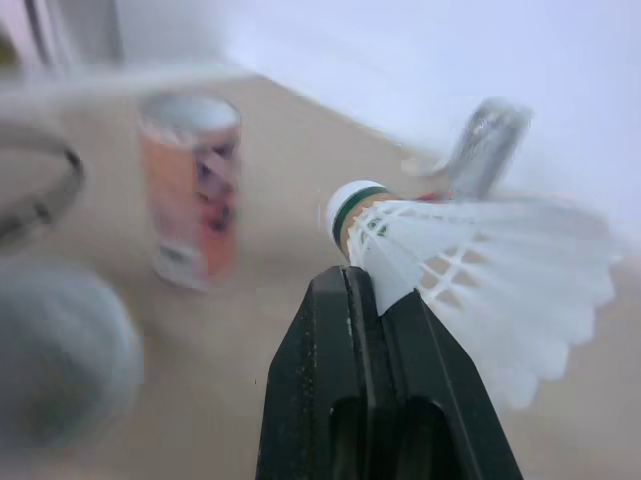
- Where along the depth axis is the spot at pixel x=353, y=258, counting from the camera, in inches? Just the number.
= 3.9
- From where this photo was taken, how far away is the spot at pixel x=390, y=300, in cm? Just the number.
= 7.3
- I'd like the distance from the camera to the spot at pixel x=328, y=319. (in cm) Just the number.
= 6.7
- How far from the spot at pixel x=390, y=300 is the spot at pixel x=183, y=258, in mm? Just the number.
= 269
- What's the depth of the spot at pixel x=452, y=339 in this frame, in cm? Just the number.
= 6.6
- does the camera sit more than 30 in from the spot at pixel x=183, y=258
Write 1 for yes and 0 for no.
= 0
